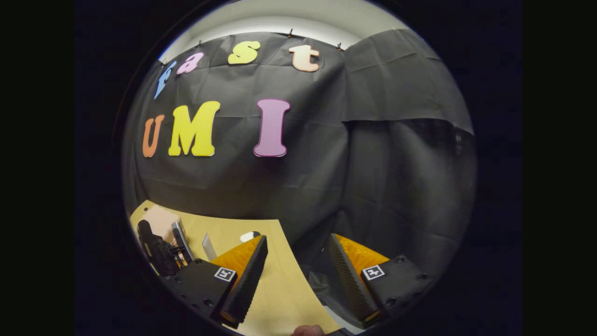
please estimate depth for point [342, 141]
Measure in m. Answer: Around 0.837 m.
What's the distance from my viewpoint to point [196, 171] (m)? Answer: Around 0.666 m.
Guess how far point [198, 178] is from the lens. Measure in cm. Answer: Around 67.6 cm.
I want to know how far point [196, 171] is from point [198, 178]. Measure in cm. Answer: Around 3.9 cm.
